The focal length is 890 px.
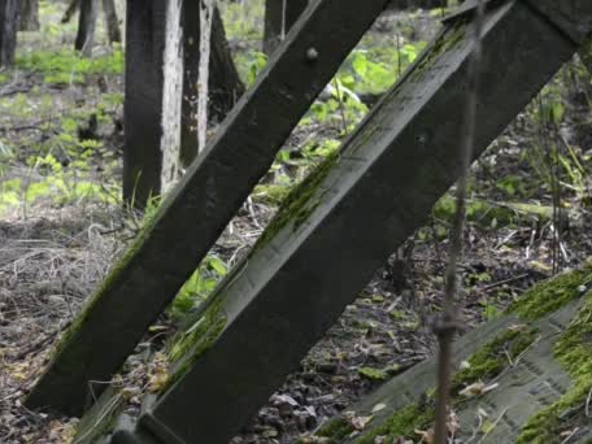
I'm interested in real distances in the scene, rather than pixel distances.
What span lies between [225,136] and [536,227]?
121 inches

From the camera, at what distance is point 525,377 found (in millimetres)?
2385

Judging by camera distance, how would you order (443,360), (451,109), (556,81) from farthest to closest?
1. (556,81)
2. (451,109)
3. (443,360)

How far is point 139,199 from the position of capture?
5.35 m

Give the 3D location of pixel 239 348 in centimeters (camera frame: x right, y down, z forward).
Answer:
(-14, 32, 222)

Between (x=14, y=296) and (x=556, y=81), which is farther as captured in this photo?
(x=556, y=81)

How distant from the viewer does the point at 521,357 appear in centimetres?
252

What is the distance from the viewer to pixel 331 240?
2173 millimetres

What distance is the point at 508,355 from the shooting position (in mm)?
2563

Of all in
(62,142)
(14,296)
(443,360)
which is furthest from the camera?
(62,142)

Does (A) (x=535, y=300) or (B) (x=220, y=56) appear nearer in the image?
(A) (x=535, y=300)

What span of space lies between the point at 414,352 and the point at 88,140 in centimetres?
580

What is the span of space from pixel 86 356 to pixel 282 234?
93 centimetres

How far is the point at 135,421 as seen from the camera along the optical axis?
92.0 inches

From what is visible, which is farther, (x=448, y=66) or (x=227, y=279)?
(x=227, y=279)

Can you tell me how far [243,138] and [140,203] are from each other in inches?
111

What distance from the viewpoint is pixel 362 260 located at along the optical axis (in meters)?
2.19

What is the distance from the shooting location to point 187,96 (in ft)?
20.6

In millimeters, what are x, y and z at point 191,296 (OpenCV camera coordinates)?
(-447, 319, 3803)

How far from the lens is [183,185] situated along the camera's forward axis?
2783mm

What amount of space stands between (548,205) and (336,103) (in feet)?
4.97

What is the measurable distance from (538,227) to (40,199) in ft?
12.3

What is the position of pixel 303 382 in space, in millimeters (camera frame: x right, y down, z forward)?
(27, 608, 3375)
